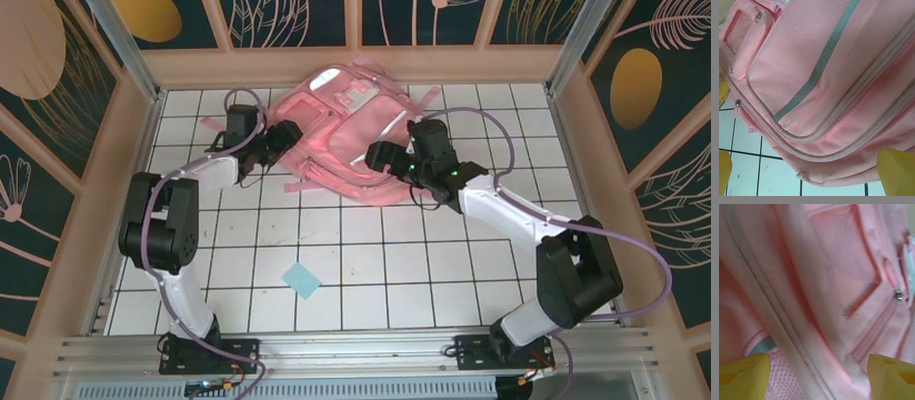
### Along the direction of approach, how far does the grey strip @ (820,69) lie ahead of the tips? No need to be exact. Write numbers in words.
Nine centimetres

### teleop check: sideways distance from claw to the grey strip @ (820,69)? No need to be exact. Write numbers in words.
Right by two centimetres

